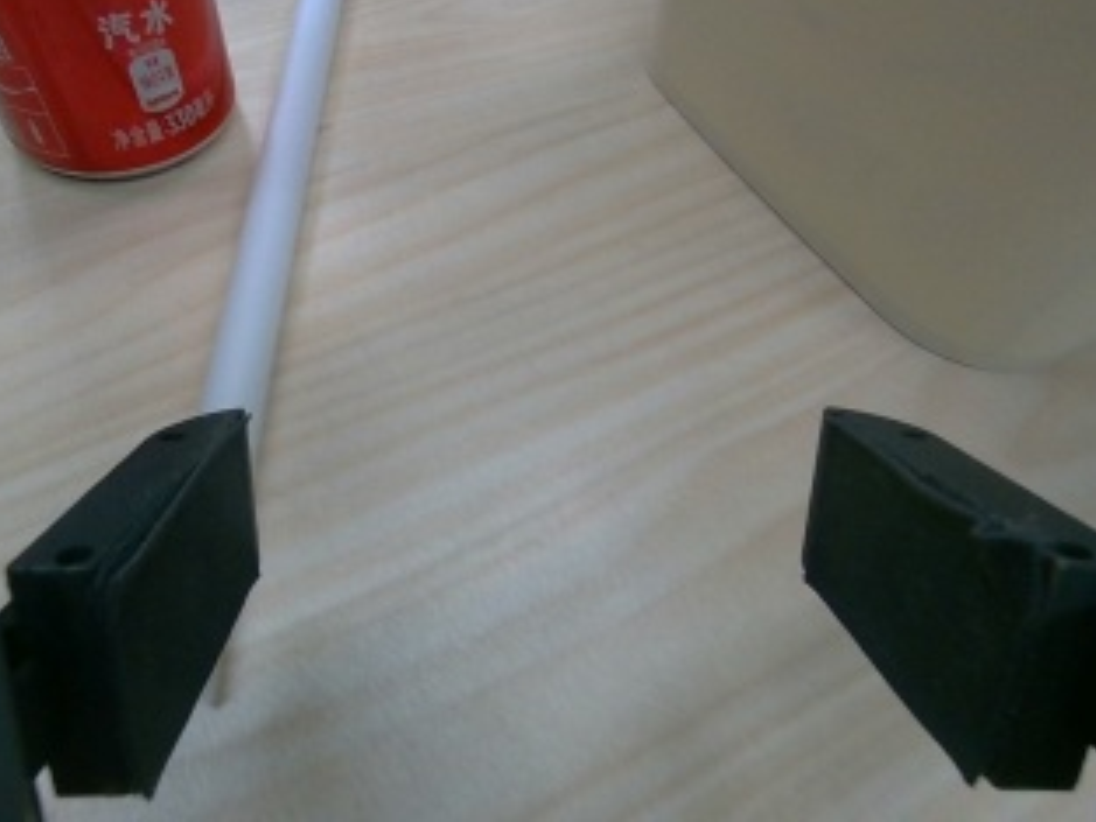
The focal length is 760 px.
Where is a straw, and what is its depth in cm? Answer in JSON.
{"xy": [274, 194], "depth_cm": 17.5}
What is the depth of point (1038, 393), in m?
0.165
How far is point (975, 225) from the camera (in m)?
0.147
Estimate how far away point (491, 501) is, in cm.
14.4
